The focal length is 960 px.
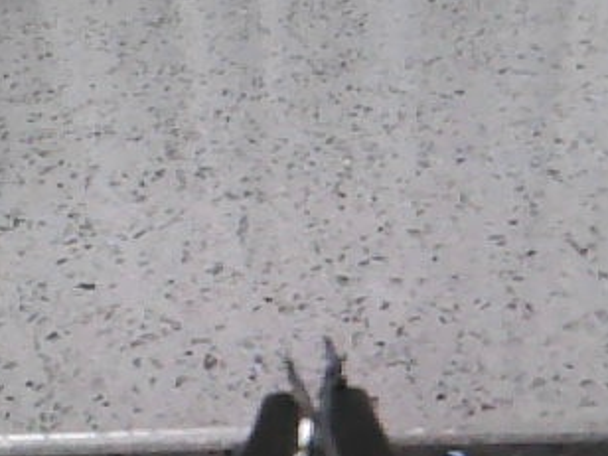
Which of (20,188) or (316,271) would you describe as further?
(20,188)

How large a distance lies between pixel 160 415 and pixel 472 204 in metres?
0.086

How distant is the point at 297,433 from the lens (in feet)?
0.335

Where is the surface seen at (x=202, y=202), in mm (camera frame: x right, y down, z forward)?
(-23, -6, 223)

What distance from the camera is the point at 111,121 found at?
25.2 centimetres

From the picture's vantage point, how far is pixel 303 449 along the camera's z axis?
0.099 metres

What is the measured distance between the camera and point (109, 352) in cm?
18.7

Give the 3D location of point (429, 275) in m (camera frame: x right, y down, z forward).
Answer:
(0.026, 0.010, 0.200)

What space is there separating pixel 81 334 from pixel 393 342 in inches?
2.40

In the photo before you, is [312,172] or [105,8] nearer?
[312,172]

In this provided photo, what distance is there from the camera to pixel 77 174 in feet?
0.765

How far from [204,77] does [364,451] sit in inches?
7.24

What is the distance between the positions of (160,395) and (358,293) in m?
0.045

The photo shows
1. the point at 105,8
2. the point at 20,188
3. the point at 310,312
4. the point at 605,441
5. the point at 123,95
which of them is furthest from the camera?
the point at 105,8

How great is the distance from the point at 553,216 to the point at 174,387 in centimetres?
9.2

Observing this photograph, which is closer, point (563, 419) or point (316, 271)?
point (563, 419)

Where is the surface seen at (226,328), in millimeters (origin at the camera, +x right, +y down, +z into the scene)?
(-15, 20, 191)

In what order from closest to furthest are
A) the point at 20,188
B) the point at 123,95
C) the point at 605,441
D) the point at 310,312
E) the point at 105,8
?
the point at 605,441 < the point at 310,312 < the point at 20,188 < the point at 123,95 < the point at 105,8

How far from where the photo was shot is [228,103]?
0.841 ft

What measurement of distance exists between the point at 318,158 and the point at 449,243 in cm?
4.3

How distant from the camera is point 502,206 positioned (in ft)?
0.712

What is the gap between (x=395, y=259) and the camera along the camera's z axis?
0.205m

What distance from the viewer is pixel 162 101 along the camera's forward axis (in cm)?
25.8
